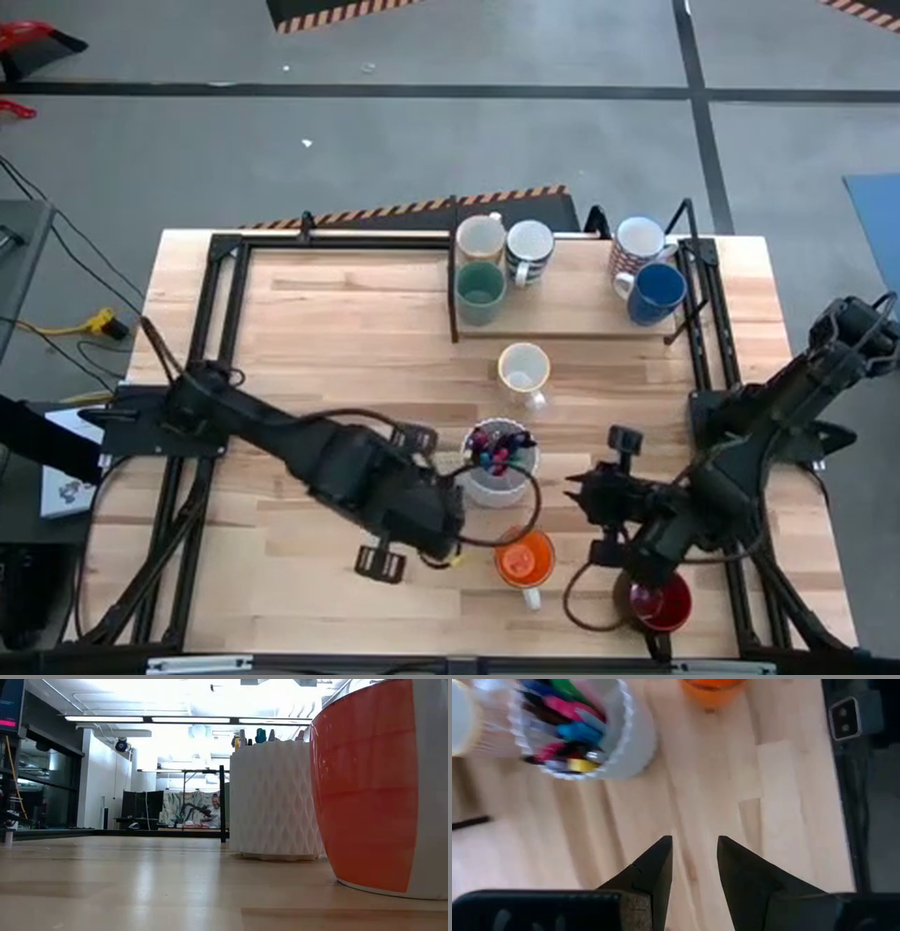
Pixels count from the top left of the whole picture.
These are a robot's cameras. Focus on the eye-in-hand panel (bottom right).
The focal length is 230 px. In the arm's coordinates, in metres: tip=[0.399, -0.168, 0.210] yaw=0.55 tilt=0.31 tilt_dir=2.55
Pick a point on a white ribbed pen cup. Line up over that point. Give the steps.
White ribbed pen cup: at (572, 728)
Spot straight below the gripper: (705, 810)
Error right in the picture ≈ -0.100 m
Error up in the picture ≈ 0.076 m
Picture right, in the arm's axes = (cos(yaw), sin(yaw)) = (cos(0.55), sin(0.55)) = (0.853, 0.523)
Picture up, in the arm's axes = (-sin(yaw), cos(yaw)) = (-0.523, 0.853)
Move = error right * picture right + error up * picture up = -0.100 * (0.853, 0.523) + 0.076 * (-0.523, 0.853) = (-0.125, 0.013) m
New position = tip + move = (0.399, -0.168) + (-0.125, 0.013) = (0.274, -0.155) m
Distance to move = sqrt((-0.125)^2 + 0.013^2) = 0.126 m
Lined up to begin with (within 0.02 m)? 0.126 >= 0.02, so no
